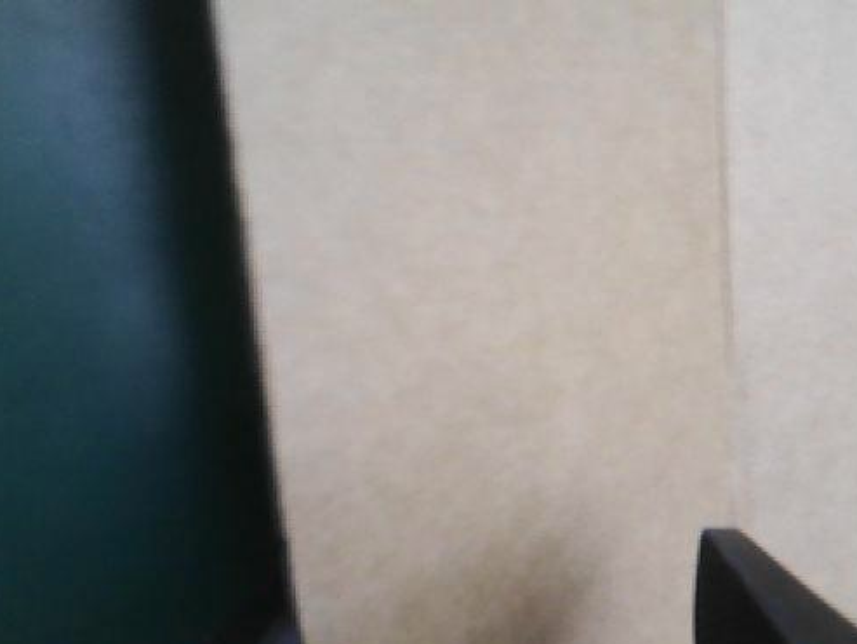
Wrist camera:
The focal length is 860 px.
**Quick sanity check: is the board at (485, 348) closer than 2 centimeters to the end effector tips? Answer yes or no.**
No

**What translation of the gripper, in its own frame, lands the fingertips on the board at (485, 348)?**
Left: 0.5 centimeters, up: 3.4 centimeters and forward: 0.8 centimeters

